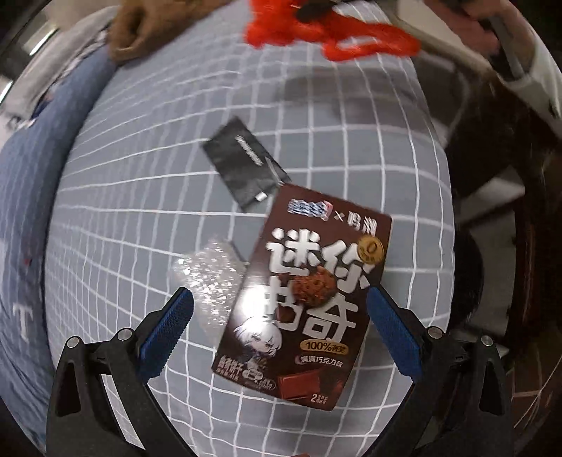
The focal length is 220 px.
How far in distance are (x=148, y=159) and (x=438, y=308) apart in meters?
0.414

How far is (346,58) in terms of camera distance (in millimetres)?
138

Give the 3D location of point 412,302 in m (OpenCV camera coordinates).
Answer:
(0.123, 0.066, 0.164)

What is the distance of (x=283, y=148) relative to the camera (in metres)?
0.219

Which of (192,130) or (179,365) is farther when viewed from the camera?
(192,130)

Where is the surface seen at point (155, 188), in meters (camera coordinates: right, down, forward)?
(-0.167, -0.058, 0.253)

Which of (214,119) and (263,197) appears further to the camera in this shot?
(214,119)

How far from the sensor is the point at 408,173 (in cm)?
18.5

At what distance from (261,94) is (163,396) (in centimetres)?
42.2

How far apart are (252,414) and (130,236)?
0.892ft

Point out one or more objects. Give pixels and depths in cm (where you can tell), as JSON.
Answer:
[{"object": "white sleeve", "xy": [537, 81]}, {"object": "black packet", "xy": [242, 165], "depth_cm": 22.6}, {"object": "brown biscuit box", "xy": [309, 299]}]

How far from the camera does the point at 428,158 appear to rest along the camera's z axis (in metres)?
0.185

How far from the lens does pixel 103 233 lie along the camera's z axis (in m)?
0.273

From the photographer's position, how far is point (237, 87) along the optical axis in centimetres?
25.8

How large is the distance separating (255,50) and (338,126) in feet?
0.792

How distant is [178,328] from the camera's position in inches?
3.33

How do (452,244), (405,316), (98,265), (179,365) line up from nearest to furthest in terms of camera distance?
(405,316) < (452,244) < (179,365) < (98,265)

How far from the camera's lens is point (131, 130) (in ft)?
1.028
